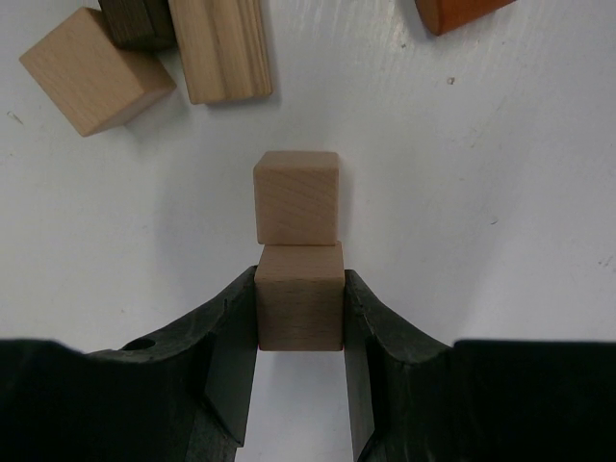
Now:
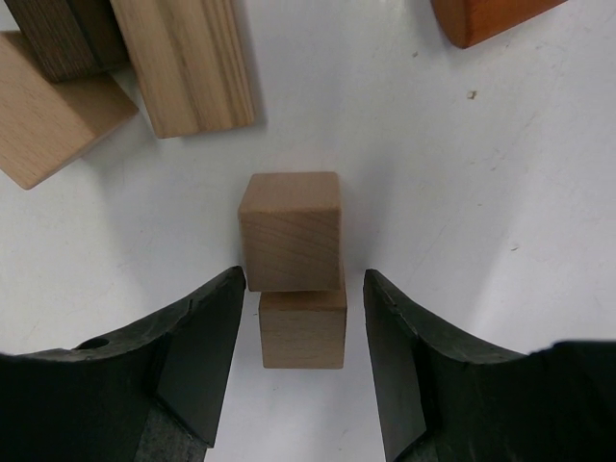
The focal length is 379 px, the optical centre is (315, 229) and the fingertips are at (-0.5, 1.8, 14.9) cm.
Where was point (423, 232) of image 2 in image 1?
[412, 203]
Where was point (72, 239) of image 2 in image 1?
[108, 200]
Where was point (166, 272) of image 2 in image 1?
[185, 235]
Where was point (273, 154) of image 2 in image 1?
[285, 127]
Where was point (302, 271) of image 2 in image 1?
[304, 225]
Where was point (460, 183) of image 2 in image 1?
[443, 158]
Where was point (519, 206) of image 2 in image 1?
[496, 182]
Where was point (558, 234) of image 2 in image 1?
[532, 209]
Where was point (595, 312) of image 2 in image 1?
[571, 289]
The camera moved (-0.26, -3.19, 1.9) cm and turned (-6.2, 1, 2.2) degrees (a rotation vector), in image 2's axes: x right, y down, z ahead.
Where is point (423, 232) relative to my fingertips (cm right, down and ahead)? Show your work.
Same point in image 1: (412, 203)
Lens distortion: small
Without the rotation = (412, 203) rotated by (6.2, -1, -2.2) degrees = (404, 158)
Shift in y = 158 - 232 = -74 px
Pixels from centre = 158 - 229 = -71 px
Depth = (focal length * move down - pixels from centre * move ahead) / shift = (379 * (-3.19) - (-71) * 1.9) / (-74) = (-1209.01 - (-134.9)) / (-74) = -1074.11 / (-74) = 14.5 cm
Right of the camera = (x - centre x) * depth / focal length = (423 - 315) * 14.5 / 379 = 4.1 cm
Down from the camera = (y - centre y) * depth / focal length = (232 - 229) * 14.5 / 379 = 0.1 cm
From the fingertips = (right, down, depth) - fingertips = (4.1, 0.1, 14.5) - (-0.5, 1.8, 14.9) = (4.6, -1.7, -0.4) cm
Between the fingers? maybe
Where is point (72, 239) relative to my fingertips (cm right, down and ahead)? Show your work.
Same point in image 1: (108, 200)
Lens distortion: small
Without the rotation = (108, 200) rotated by (6.2, -1, -2.2) degrees = (95, 166)
Shift in y = 166 - 239 = -73 px
Pixels from centre = 166 - 229 = -63 px
Depth = (focal length * move down - pixels from centre * move ahead) / shift = (379 * (-3.19) - (-63) * 1.9) / (-73) = (-1209.01 - (-119.7)) / (-73) = -1089.31 / (-73) = 14.9 cm
Right of the camera = (x - centre x) * depth / focal length = (72 - 315) * 14.9 / 379 = -9.6 cm
Down from the camera = (y - centre y) * depth / focal length = (239 - 229) * 14.9 / 379 = 0.4 cm
From the fingertips = (right, down, depth) - fingertips = (-9.6, 0.4, 14.9) - (-0.5, 1.8, 14.9) = (-9.1, -1.4, 0.0) cm
Between the fingers? no
